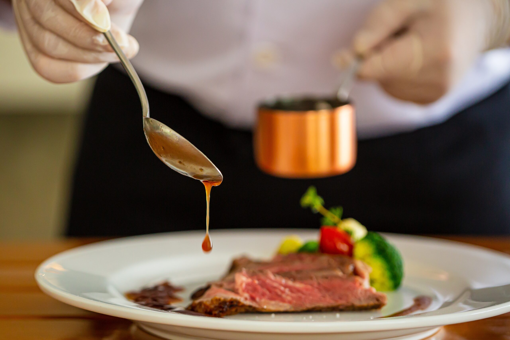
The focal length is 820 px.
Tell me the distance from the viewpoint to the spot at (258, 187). roughly 26.7 inches
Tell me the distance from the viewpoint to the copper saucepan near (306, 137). roughly 21.5 inches
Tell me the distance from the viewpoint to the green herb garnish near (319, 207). roughly 22.0 inches
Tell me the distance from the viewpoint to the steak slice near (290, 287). roughly 18.4 inches
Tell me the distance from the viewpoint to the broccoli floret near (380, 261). roughly 19.8 inches
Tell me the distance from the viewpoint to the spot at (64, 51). roughly 17.6 inches
